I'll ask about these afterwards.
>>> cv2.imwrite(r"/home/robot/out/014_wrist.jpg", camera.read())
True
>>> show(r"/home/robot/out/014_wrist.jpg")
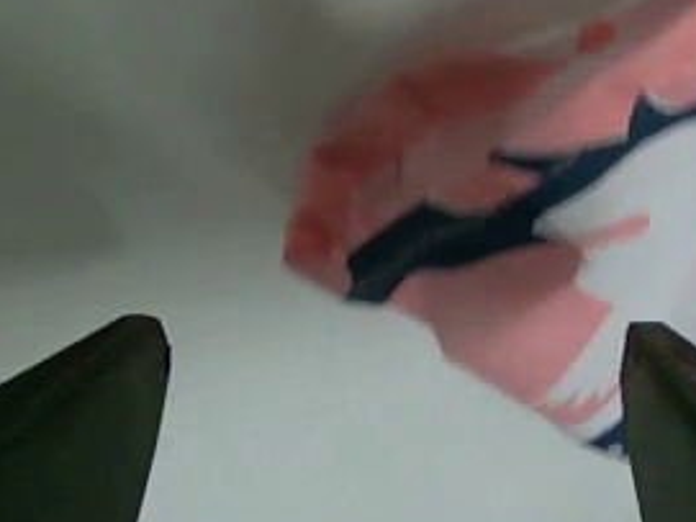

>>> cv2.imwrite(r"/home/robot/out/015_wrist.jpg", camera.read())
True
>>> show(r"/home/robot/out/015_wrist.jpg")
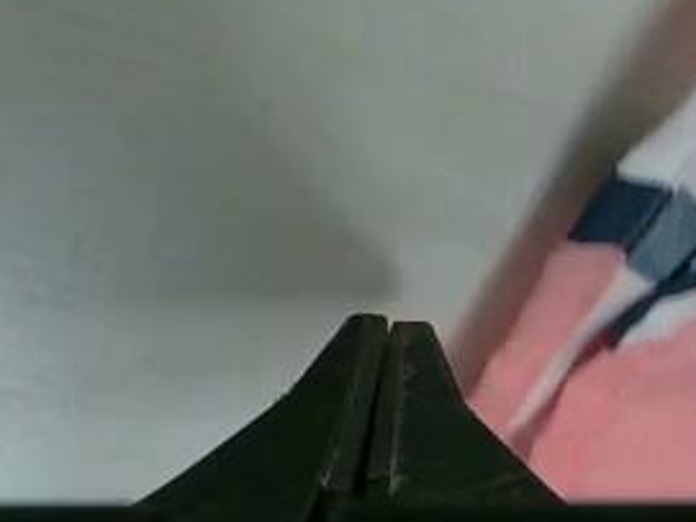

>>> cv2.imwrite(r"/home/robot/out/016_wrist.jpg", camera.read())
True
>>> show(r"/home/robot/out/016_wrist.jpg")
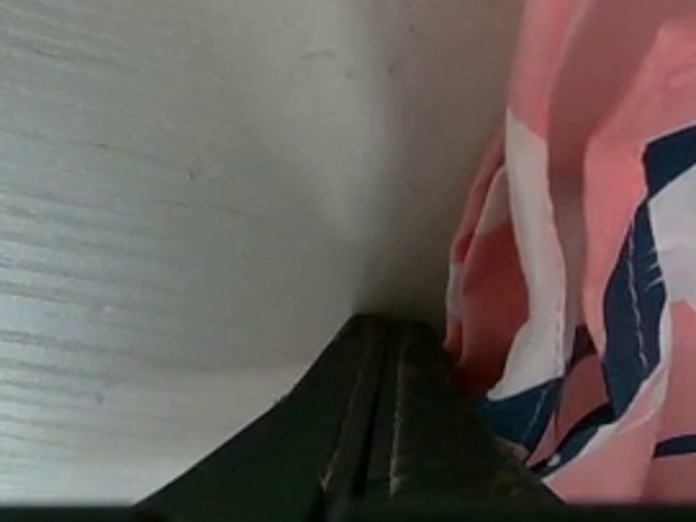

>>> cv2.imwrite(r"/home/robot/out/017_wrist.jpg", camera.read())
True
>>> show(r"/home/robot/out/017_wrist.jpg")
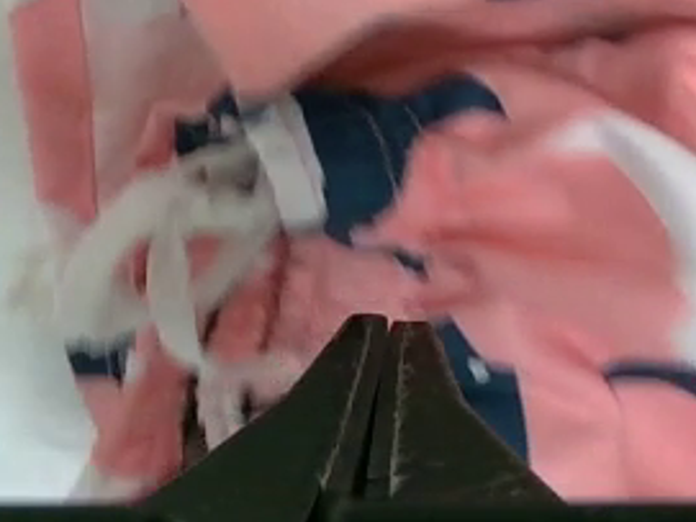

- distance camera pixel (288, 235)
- Its depth is about 181 mm.
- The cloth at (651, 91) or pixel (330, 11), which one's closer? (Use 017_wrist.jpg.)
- Pretty sure it's pixel (330, 11).
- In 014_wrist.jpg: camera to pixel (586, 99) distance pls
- I'd say 143 mm.
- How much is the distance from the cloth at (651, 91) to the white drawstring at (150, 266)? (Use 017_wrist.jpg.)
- Estimated: 94 mm.
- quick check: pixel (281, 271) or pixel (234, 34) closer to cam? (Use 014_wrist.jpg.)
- Closer: pixel (234, 34)
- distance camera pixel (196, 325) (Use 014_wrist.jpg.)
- I'd estimate 184 mm.
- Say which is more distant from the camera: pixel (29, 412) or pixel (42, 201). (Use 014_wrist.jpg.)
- Pixel (42, 201) is more distant.
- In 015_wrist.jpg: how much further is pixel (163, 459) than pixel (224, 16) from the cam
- Roughly 73 mm.
